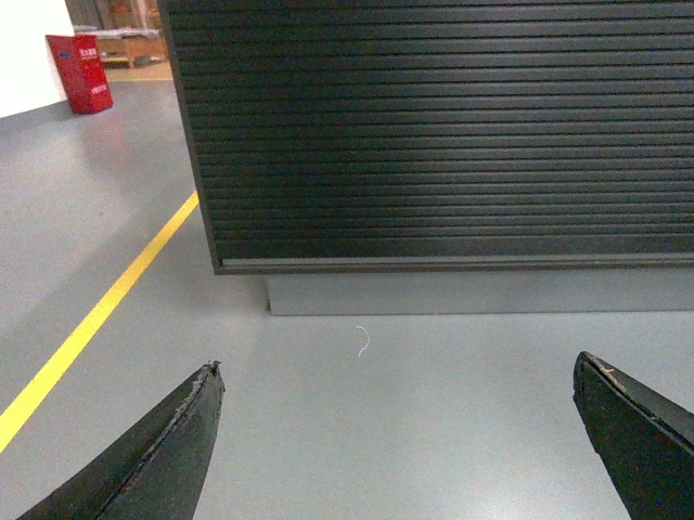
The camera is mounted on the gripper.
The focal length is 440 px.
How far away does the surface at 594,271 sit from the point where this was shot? 0.956 m
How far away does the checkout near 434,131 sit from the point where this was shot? 0.764 m
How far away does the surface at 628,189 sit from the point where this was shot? 0.810 m
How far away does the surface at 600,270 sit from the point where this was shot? 0.954 m
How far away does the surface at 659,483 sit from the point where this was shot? 0.076 m
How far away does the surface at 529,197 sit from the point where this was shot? 0.821 m
